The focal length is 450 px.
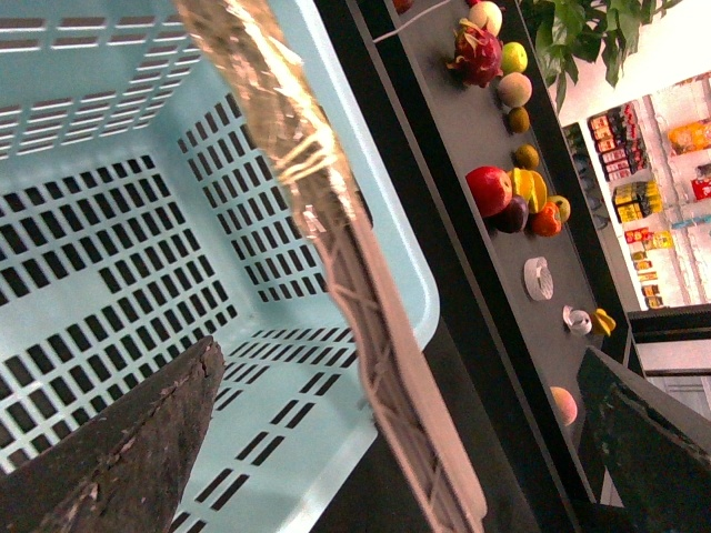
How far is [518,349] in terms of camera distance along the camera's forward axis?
0.805m

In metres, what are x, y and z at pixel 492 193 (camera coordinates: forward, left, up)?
(0.853, -0.265, 0.151)

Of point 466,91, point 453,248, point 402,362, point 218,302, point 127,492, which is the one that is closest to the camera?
point 127,492

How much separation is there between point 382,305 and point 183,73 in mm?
317

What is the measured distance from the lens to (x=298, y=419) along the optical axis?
278 millimetres

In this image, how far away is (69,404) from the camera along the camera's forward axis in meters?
0.320

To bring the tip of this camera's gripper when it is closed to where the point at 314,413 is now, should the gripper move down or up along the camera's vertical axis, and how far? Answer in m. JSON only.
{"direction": "down", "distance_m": 0.070}

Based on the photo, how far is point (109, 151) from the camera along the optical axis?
37.3cm

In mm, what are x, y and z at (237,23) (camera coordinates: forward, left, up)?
(98, 26, 55)

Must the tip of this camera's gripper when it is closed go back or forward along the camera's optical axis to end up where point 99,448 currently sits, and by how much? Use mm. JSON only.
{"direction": "back", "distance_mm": 37}

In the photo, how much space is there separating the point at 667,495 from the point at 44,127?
0.375 meters

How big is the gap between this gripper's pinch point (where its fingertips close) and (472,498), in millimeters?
65

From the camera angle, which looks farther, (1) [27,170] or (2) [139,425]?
(1) [27,170]

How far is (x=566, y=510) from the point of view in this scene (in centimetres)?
81.7

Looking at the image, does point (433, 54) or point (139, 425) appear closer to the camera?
point (139, 425)

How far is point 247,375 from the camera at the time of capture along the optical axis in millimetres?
357

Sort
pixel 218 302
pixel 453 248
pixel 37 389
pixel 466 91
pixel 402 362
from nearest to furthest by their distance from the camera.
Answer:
pixel 402 362 → pixel 37 389 → pixel 218 302 → pixel 453 248 → pixel 466 91

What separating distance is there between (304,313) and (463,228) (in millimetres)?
419

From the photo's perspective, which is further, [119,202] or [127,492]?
[119,202]

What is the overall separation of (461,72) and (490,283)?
0.482 metres

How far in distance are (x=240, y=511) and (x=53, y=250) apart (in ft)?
0.801

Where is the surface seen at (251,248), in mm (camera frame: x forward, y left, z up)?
(421, 98, 23)

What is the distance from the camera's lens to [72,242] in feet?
1.121

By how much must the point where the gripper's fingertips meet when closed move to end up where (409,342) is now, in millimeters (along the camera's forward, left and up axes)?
(22, -5, -1)

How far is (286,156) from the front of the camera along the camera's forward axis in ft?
0.335

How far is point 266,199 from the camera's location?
1.277 feet

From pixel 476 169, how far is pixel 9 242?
773mm
